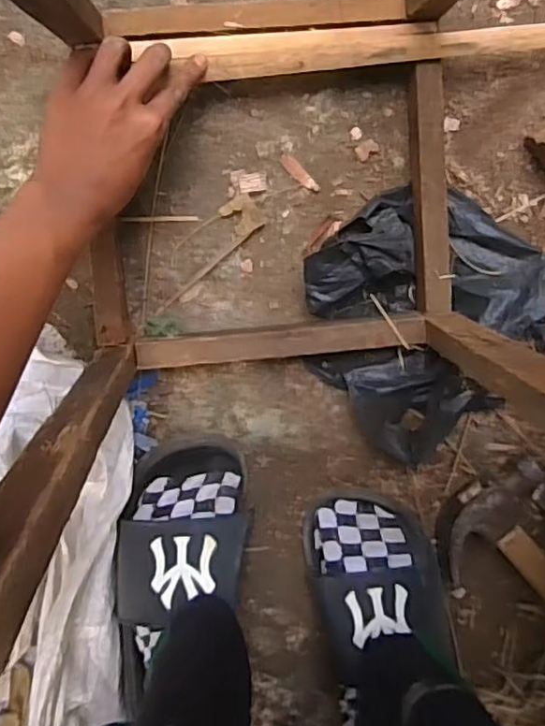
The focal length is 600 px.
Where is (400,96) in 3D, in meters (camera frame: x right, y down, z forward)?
(0.109, -0.236, 0.481)

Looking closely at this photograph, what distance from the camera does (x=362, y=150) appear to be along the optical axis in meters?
0.493

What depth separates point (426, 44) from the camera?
0.437 metres

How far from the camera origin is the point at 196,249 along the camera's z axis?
517mm

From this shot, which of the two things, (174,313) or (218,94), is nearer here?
(218,94)

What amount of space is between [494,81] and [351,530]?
41.7 centimetres

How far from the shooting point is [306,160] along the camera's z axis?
1.622 ft

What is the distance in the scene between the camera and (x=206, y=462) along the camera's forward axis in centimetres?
55.6

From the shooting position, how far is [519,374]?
13.06 inches

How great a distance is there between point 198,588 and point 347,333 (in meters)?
0.241

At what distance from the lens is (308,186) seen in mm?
499

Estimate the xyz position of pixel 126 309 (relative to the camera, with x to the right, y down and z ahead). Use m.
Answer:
(-0.129, -0.058, 0.528)

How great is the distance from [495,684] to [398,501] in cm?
20.7

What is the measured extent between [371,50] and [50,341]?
367 millimetres

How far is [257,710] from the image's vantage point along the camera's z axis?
2.194 ft

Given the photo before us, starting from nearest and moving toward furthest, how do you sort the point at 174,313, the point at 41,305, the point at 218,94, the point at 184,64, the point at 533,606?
1. the point at 41,305
2. the point at 184,64
3. the point at 218,94
4. the point at 174,313
5. the point at 533,606

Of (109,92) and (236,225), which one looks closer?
(109,92)

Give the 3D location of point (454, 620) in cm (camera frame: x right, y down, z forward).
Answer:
(17.5, 23.1, 64.8)

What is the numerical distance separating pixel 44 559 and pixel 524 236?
0.455 m

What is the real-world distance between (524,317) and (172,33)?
36.1 centimetres

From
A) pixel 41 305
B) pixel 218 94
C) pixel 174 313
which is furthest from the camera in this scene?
pixel 174 313

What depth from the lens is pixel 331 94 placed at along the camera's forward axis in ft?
1.569

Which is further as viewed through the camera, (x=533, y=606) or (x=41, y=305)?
(x=533, y=606)
